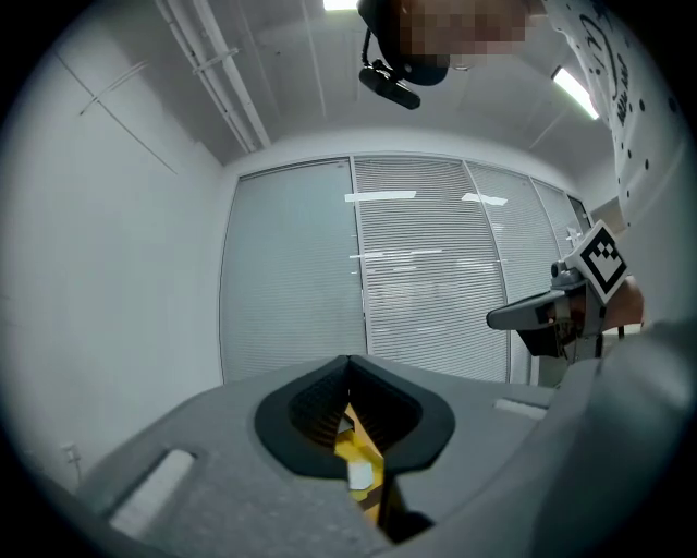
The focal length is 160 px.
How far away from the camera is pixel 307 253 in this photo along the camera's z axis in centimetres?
112.5

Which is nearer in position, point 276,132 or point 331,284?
point 331,284

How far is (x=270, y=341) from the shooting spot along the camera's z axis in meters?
1.013

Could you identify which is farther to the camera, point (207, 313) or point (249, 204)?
point (249, 204)

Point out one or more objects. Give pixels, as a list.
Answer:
- yellow box (351, 444)

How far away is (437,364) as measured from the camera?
95.1cm

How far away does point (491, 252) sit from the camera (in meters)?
1.094

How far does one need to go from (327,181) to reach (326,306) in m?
1.011

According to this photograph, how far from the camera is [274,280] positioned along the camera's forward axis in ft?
3.590

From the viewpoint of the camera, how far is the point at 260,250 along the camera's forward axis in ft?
3.752

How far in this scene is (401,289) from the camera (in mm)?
1055

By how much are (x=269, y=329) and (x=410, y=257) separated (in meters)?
1.085

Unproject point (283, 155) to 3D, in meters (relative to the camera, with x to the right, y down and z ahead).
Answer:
(-0.640, -1.193, 1.326)

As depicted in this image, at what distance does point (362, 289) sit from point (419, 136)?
1727mm

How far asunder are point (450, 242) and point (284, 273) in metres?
1.233

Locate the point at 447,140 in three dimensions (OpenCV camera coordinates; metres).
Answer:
(1.082, -1.525, 1.344)

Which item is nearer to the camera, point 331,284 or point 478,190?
point 331,284

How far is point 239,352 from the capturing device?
100.0 centimetres
